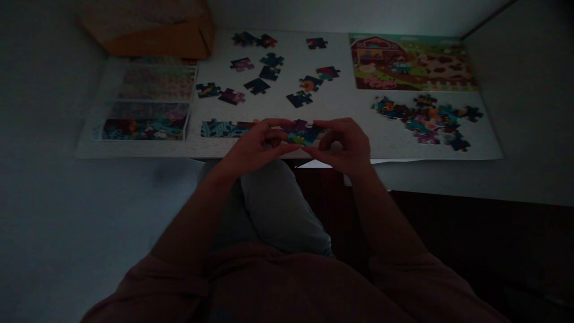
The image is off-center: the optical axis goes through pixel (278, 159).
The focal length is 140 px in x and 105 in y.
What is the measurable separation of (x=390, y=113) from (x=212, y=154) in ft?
1.342

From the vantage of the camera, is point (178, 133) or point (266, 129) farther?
point (178, 133)

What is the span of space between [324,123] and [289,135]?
0.059 m

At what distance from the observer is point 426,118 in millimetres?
301

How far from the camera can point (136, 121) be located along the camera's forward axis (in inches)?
10.96

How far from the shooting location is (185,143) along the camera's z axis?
28.3 centimetres

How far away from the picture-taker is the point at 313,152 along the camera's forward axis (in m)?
0.229

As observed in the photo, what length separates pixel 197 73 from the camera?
31.4cm

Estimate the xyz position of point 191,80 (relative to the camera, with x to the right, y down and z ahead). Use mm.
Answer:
(-194, -233, 308)

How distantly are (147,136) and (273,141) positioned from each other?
25.3 cm

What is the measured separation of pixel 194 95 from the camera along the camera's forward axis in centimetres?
30.4

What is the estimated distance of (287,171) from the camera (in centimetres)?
38.0

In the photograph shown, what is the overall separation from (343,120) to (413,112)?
0.245 meters

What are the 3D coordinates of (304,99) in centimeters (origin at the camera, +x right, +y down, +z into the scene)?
(6.1, -18.0, 31.4)

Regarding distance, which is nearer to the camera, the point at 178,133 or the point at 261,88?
the point at 178,133

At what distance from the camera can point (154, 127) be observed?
0.920 ft

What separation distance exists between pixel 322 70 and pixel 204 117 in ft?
1.025

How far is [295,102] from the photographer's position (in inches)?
12.30

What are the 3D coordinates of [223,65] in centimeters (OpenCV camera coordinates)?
(-12.8, -28.8, 32.2)

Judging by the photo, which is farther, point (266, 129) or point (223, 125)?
point (223, 125)

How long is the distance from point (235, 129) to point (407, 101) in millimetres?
403

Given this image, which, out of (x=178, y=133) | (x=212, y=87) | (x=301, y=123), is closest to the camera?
(x=301, y=123)

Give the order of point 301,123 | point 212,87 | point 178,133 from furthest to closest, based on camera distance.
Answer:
point 212,87, point 178,133, point 301,123
